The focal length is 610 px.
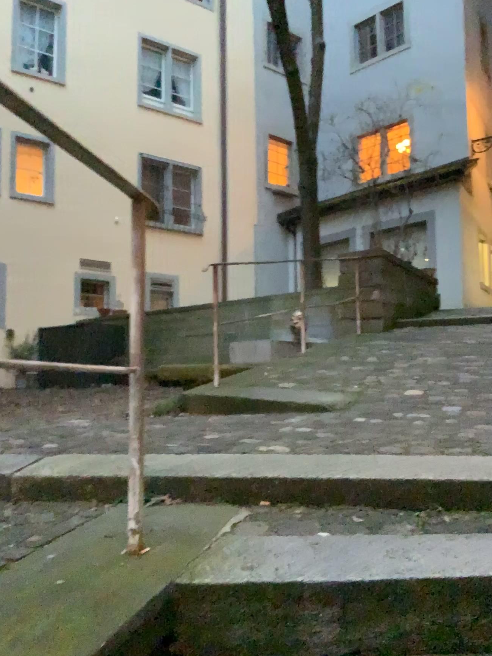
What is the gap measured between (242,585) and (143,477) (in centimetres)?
79

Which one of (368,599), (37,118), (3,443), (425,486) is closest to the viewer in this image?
(37,118)

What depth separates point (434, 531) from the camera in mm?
1616

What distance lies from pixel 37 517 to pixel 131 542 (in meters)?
0.40

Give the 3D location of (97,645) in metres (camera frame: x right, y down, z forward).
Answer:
(-0.23, 0.50, 0.95)

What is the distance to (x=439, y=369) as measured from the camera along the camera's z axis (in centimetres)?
384

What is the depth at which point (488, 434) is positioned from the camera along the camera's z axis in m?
2.43

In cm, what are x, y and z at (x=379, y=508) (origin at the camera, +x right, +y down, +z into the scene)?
(40, 55, 184)

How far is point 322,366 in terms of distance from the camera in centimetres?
429

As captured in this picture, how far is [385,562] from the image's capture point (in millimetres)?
1406

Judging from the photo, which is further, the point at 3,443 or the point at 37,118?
the point at 3,443

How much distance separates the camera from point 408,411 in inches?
113

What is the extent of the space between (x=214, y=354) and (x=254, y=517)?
2138 millimetres

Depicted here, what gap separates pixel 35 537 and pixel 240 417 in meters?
1.58

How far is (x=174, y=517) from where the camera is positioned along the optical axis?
1.74 metres

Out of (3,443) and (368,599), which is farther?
(3,443)

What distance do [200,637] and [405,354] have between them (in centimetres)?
338

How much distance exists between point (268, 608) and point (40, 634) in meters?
0.50

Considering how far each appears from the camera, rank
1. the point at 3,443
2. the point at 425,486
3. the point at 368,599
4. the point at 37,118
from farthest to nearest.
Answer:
the point at 3,443 → the point at 425,486 → the point at 368,599 → the point at 37,118

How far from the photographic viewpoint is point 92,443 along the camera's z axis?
2533 millimetres

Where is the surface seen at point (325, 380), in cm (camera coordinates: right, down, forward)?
(50, 33, 380)

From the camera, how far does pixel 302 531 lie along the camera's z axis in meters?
1.62
